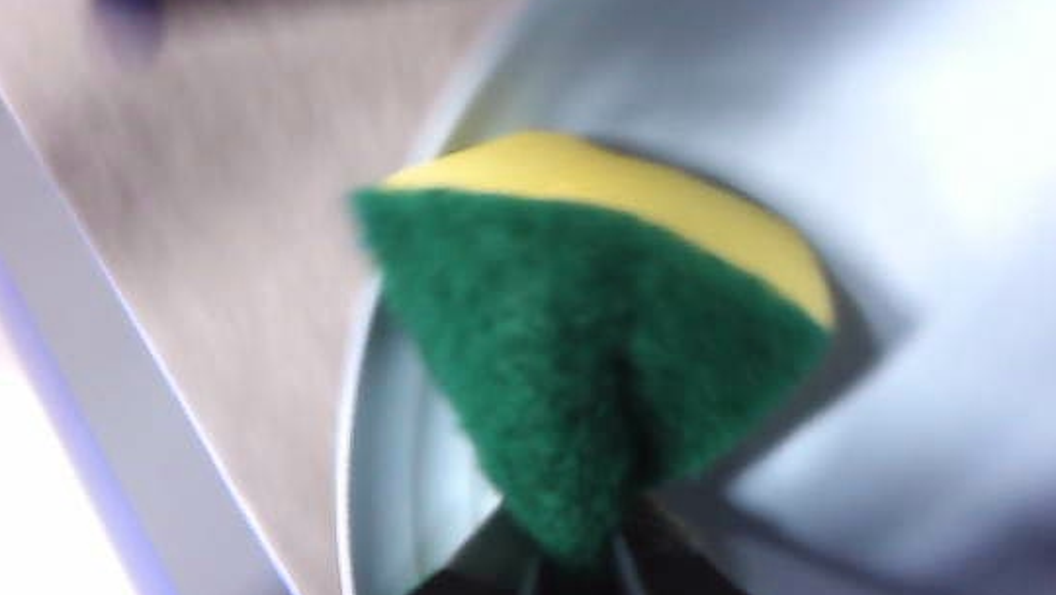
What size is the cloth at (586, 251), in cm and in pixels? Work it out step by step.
Physical size ≈ 6.5 cm
Edges: (518, 134), (709, 464)
Size in pixels = √((709 - 518)² + (464 - 134)²) = 381 px
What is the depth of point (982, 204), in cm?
13.9
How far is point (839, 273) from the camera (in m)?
0.15
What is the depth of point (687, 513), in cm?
17.4
